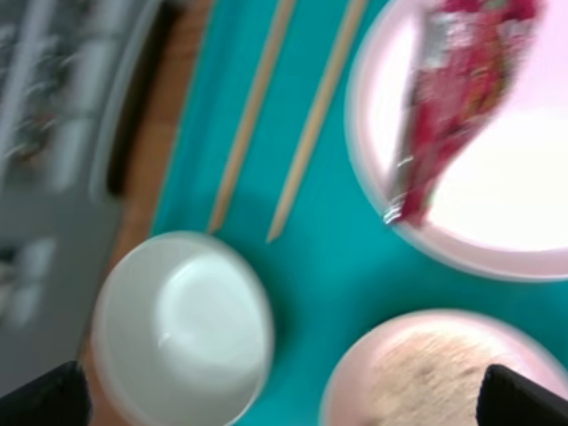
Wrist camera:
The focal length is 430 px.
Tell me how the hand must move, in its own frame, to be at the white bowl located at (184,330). 0.070 m left, 0.119 m down, 0.172 m forward
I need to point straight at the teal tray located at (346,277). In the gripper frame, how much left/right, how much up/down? 0.039 m right, 0.068 m down
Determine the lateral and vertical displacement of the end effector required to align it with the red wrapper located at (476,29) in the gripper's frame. 0.104 m right, 0.073 m up
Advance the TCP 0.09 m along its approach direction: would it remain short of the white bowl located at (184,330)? yes
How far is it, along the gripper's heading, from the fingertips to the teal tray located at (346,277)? about 0.160 m
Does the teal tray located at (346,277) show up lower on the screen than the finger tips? no
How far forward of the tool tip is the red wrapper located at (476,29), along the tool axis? about 0.184 m
